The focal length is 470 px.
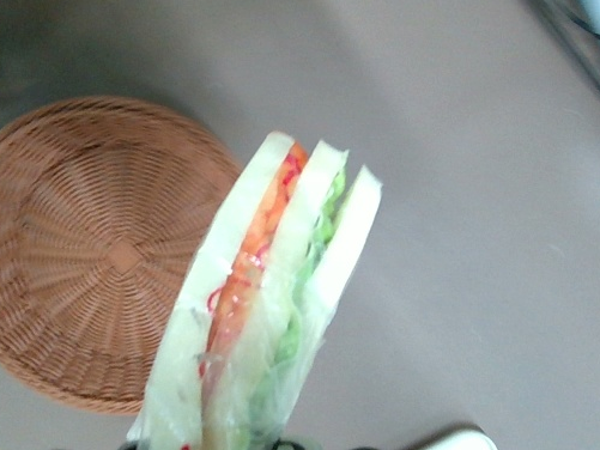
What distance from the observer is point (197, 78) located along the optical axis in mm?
441

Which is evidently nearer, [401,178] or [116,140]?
[116,140]

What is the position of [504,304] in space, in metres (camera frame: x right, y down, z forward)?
(0.215, 0.084, 0.488)

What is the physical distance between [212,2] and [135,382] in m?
0.370

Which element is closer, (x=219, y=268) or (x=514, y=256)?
(x=219, y=268)

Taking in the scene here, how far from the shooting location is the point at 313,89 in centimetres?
44.7

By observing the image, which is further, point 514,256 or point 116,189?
point 514,256

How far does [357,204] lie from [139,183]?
1.123 ft

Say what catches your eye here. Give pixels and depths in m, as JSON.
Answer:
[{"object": "sandwich", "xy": [264, 314], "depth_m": 0.117}, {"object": "empty basket", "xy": [74, 253], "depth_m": 0.448}]

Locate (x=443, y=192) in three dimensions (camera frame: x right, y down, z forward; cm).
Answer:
(14.3, -3.3, 46.7)

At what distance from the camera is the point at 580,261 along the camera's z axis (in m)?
0.483

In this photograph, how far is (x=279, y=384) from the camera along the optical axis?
0.117m

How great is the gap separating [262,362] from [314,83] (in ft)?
1.229

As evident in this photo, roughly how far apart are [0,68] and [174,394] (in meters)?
0.453

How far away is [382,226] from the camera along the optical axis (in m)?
0.470

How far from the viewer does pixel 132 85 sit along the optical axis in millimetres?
439

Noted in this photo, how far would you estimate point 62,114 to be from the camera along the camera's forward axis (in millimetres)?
388

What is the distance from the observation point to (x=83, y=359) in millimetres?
459
